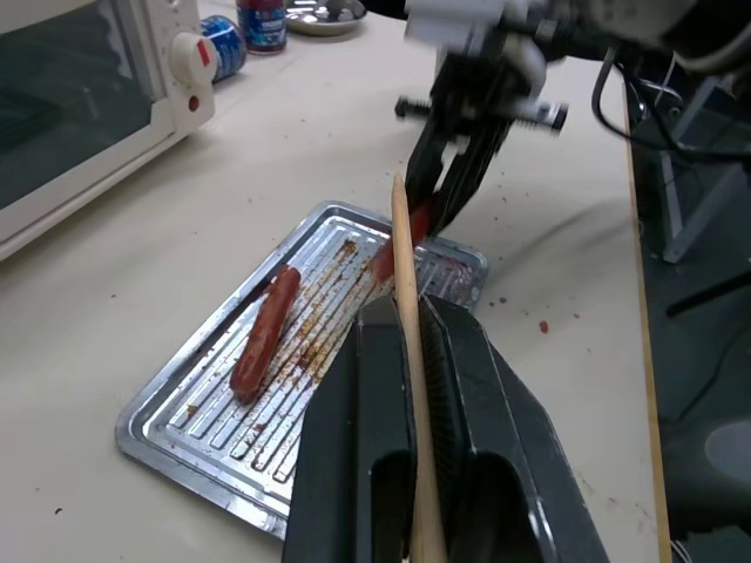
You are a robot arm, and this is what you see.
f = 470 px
Q: hey, quick one: which side does the sausage located at 256,357 need to scoot toward to be centred horizontally in the picture?
A: right
Q: Toward which side of the frame must the sausage located at 256,357 be moved to get to the wooden skewer located at 428,516? Say left or right.
A: right
Q: i need to know: does the sausage located at 256,357 go farther from the camera or closer to the camera when it's moved to the wooden skewer located at 428,516?
A: closer
Q: Based on the image, is the sausage located at 256,357 less than 3.5 centimeters across? Return a boolean.
A: true
